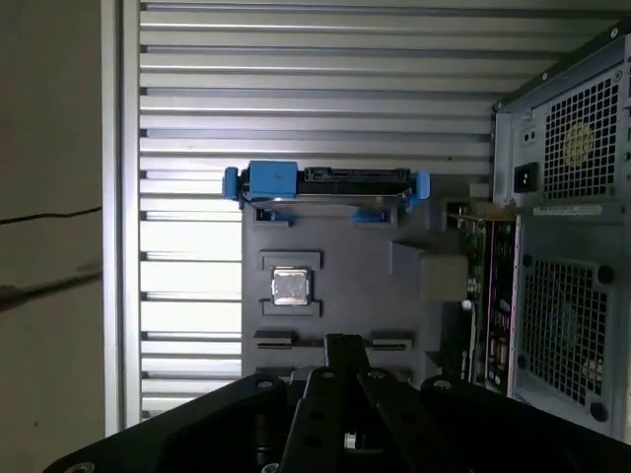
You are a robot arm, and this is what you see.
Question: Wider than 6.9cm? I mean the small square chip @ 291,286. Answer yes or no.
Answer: no

